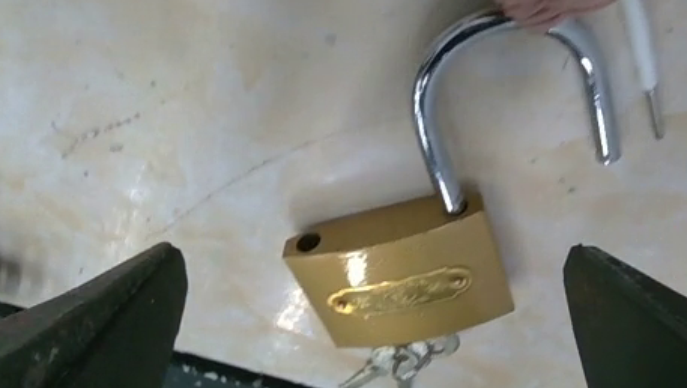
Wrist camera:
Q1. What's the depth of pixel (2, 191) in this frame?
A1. approximately 221 mm

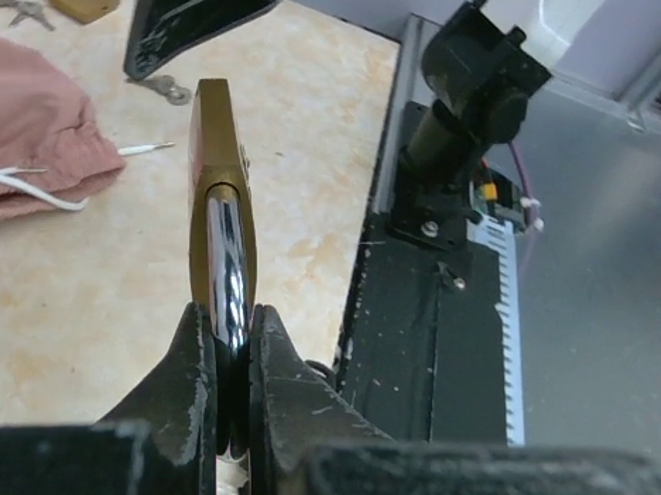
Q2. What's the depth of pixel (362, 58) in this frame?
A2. approximately 690 mm

